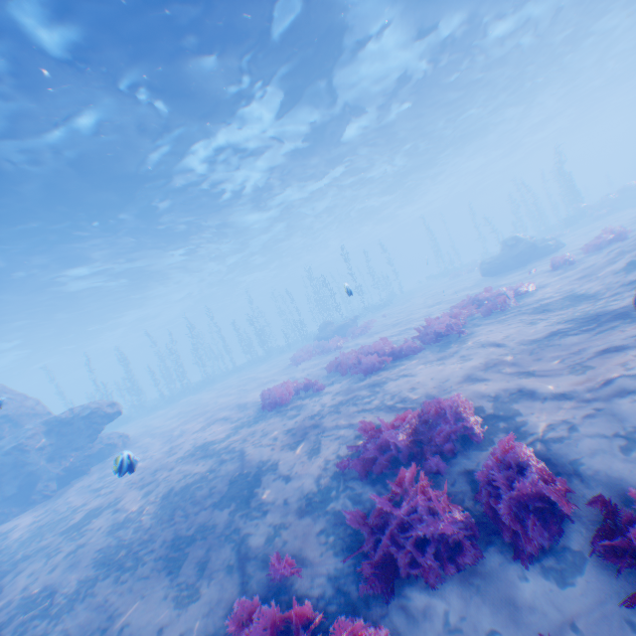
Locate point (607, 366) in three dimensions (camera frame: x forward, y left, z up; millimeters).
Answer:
(5059, -4608, -767)

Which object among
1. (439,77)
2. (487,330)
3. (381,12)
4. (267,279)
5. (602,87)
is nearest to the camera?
(487,330)

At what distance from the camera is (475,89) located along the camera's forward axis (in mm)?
22797

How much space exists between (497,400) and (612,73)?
44964 millimetres

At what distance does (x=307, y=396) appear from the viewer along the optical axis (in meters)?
11.6

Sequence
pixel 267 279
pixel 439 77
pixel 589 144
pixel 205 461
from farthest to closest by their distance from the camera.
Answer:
pixel 589 144
pixel 267 279
pixel 439 77
pixel 205 461

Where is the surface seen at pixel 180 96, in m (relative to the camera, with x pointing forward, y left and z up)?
(12.70, 5.49, 8.83)

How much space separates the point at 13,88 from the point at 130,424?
24.7m

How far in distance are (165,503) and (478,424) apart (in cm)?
736

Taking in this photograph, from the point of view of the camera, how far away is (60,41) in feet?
29.8

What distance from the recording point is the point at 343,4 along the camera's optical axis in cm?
1173

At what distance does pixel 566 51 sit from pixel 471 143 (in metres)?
11.9

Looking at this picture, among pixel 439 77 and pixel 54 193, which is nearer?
pixel 54 193

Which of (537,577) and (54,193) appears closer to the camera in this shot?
(537,577)

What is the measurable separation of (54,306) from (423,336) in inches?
1330

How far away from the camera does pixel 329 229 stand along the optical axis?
46000 mm

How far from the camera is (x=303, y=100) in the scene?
16.1m

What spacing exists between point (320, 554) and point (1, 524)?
14814 millimetres

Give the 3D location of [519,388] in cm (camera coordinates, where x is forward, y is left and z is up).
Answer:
(579, -366, -128)

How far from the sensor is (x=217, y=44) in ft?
36.7

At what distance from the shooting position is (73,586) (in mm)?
6102

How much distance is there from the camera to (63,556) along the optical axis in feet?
23.5

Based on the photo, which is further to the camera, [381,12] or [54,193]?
[54,193]
